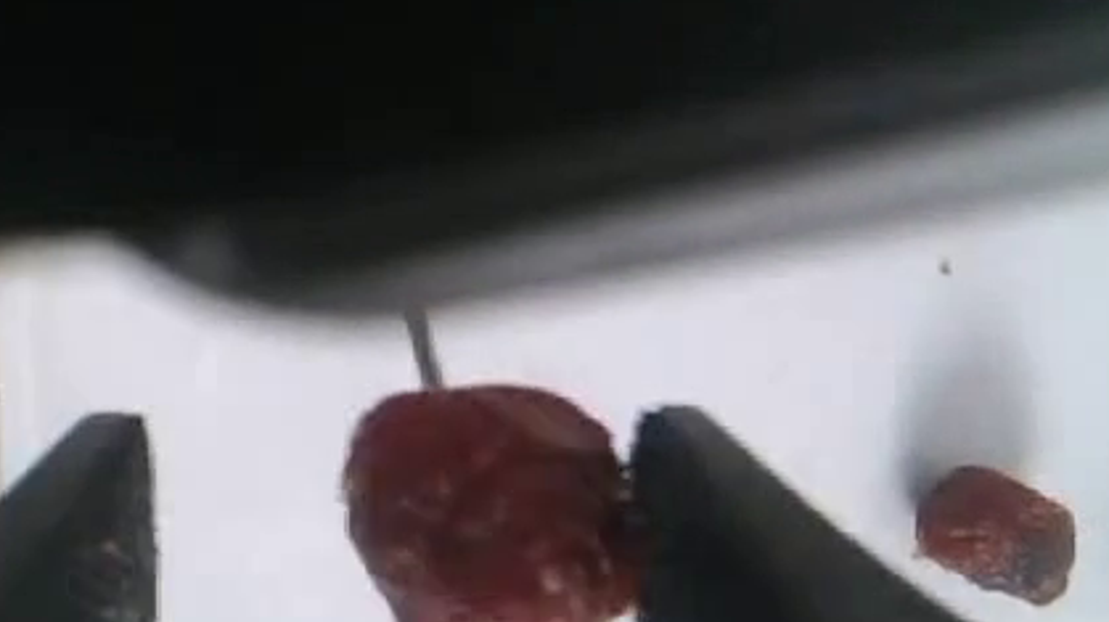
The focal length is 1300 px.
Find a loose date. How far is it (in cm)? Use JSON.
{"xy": [999, 528], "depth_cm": 24.2}
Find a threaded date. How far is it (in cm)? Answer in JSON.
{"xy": [490, 517], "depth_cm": 12.3}
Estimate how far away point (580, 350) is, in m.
0.255
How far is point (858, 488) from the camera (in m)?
0.260
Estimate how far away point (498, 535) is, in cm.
12.2
